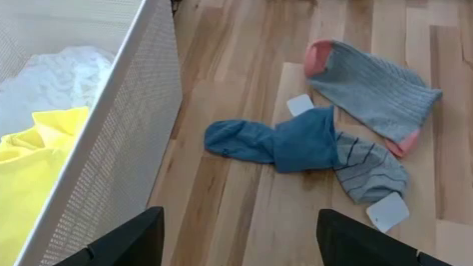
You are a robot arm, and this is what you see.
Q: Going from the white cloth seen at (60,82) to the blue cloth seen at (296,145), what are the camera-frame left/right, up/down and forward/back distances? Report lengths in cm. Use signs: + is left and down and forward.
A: (-31.1, 8.4, -0.5)
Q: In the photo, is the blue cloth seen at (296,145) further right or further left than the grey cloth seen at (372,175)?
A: left
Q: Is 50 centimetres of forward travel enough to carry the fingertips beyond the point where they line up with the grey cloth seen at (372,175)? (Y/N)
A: Y.
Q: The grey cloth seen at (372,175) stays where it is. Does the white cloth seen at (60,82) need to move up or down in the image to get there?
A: down
